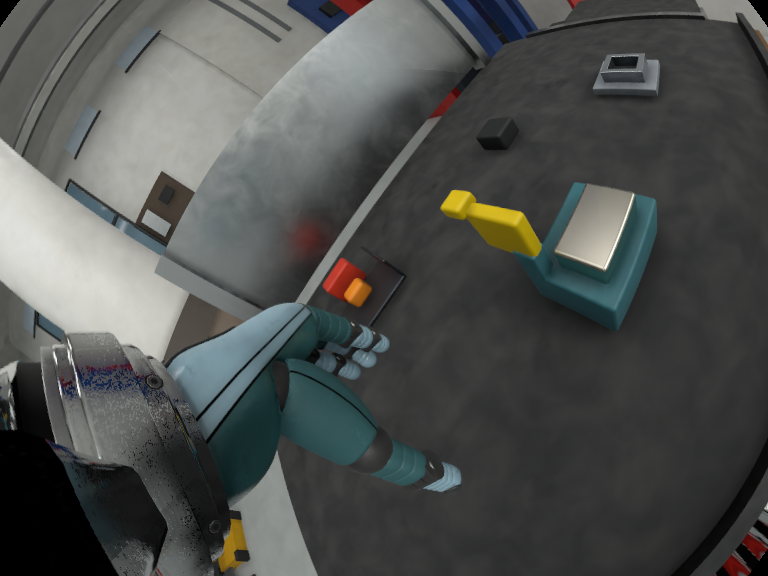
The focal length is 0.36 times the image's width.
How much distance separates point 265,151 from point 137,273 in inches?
37.51

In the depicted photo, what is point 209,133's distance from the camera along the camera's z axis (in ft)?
9.461

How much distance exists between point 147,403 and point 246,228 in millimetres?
525

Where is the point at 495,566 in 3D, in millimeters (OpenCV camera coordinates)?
(86, 215, 126)

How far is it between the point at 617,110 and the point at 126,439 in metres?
0.465

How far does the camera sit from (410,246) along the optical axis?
40.9 cm

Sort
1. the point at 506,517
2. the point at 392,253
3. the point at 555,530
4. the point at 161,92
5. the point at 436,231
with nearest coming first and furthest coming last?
the point at 555,530
the point at 506,517
the point at 436,231
the point at 392,253
the point at 161,92

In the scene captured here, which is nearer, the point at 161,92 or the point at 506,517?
the point at 506,517

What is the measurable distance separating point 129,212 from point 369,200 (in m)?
3.441

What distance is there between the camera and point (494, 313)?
0.837 feet

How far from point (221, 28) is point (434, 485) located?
481.0cm

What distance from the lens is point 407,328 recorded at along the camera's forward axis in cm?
33.4

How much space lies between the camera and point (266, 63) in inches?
107.91

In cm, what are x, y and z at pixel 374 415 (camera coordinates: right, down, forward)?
(-1.1, 14.8, 30.2)

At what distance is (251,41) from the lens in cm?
249.1

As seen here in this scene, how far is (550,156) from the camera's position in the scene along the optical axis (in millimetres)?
281

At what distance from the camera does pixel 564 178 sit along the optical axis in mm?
254

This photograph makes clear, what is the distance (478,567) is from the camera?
0.134 metres

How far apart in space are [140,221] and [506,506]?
453.7cm

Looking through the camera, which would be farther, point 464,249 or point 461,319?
point 464,249

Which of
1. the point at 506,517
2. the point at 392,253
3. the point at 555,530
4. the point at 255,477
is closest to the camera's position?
the point at 255,477

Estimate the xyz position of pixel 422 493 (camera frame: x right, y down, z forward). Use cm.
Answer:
(3.6, 19.0, 20.9)

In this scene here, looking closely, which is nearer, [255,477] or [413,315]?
[255,477]
